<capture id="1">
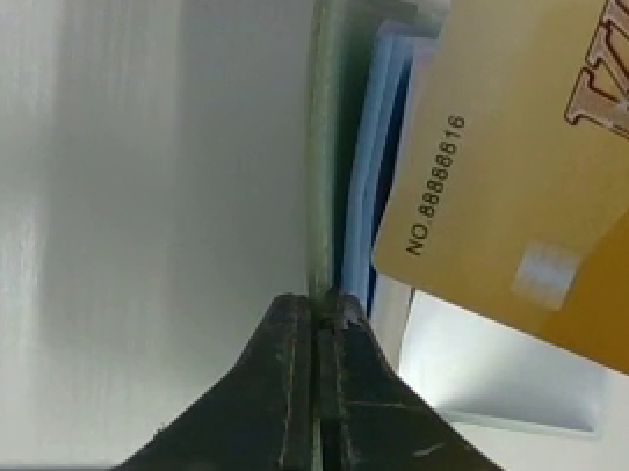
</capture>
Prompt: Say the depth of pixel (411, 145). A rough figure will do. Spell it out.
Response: thirteen centimetres

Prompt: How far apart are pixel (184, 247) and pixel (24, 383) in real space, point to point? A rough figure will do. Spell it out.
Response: four centimetres

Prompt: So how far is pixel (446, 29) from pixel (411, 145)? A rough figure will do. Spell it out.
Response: two centimetres

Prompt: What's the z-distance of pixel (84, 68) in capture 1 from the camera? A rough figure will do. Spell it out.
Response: seventeen centimetres

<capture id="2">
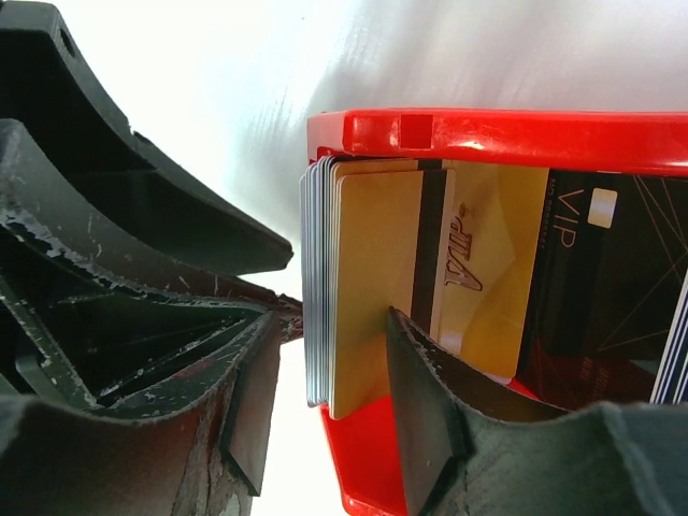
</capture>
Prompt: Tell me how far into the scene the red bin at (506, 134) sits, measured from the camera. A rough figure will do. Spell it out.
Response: eight centimetres

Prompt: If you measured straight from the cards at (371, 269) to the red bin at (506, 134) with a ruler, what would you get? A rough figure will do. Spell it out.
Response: six centimetres

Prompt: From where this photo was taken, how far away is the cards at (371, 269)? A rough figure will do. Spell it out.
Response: thirteen centimetres

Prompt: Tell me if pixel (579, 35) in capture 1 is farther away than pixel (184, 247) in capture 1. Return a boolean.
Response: false

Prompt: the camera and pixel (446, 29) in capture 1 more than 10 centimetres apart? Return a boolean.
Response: true

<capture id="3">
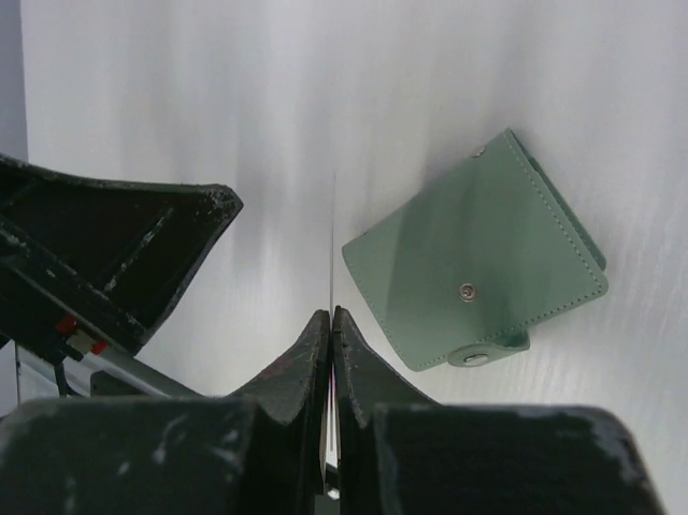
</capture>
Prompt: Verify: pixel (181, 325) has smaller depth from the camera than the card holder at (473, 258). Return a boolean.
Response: false

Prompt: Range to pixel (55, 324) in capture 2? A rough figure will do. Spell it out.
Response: ten centimetres

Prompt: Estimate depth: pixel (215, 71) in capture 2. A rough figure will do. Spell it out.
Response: twenty centimetres

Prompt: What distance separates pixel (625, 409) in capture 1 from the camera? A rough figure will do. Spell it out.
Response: thirty centimetres

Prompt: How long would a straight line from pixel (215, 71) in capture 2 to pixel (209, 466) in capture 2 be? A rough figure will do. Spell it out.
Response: nineteen centimetres

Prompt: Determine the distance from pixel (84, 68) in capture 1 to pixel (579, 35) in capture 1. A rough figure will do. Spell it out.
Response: nine centimetres

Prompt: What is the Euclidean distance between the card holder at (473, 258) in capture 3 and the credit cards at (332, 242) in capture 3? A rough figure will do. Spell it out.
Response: nine centimetres

